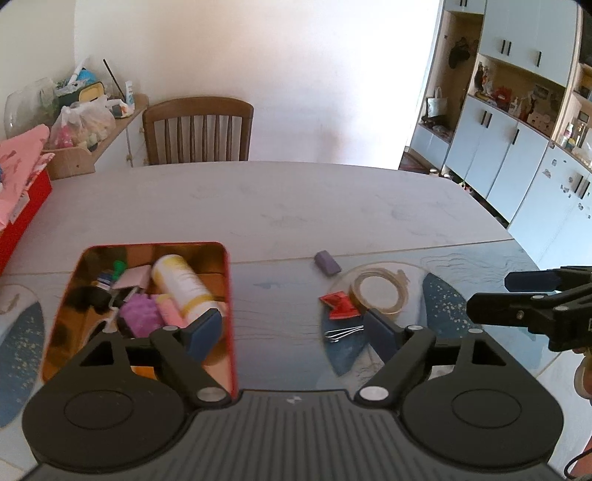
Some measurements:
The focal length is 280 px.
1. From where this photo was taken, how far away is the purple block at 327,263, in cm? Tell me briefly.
Relative to the camera, the purple block at 327,263 sits at a depth of 36.9 cm.
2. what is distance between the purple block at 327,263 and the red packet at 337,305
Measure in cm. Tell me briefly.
Between the purple block at 327,263 and the red packet at 337,305, the distance is 7.5 cm.
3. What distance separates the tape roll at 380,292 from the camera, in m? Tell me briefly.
The tape roll at 380,292 lies at roughly 0.331 m from the camera.
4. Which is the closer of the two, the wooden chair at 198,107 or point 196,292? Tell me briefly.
Of the wooden chair at 198,107 and point 196,292, the shallower in depth is point 196,292.
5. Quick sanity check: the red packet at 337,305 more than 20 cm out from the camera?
Yes.
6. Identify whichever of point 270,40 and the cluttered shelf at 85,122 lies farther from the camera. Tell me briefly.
Depth comparison of point 270,40 and the cluttered shelf at 85,122: the farther is point 270,40.
